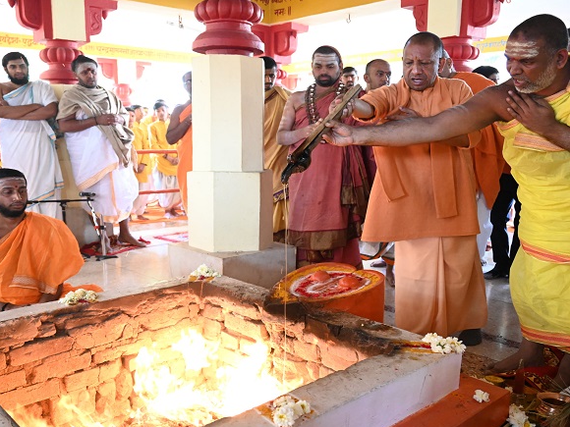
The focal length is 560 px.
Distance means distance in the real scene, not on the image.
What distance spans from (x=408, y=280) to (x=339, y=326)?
3.44 feet

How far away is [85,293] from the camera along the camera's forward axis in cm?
277

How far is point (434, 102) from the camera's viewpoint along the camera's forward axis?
3057 millimetres

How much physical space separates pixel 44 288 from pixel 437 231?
231 cm

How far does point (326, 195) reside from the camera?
433cm

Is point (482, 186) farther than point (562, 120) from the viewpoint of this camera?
Yes

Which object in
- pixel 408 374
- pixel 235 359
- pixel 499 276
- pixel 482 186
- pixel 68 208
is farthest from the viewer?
pixel 68 208

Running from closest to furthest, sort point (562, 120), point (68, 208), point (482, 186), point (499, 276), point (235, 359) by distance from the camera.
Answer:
point (562, 120) < point (235, 359) < point (482, 186) < point (499, 276) < point (68, 208)

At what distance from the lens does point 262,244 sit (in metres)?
3.61

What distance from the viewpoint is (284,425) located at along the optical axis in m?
1.63

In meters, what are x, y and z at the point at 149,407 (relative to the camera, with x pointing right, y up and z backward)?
(-0.73, -1.05, -3.04)

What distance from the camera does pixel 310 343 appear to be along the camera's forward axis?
2.54 metres

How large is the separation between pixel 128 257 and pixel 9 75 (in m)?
2.22

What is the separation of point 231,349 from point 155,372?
455 millimetres

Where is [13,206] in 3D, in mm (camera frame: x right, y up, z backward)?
(-1545, 39, -3182)

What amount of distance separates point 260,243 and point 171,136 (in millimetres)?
2369

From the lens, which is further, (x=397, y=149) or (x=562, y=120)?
(x=397, y=149)

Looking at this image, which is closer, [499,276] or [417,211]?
[417,211]

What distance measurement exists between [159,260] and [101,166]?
1207mm

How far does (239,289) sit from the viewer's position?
9.66 ft

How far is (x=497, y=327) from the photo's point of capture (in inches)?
151

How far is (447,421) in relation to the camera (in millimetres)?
1944

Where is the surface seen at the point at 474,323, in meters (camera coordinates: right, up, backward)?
(1.13, -0.66, -3.37)
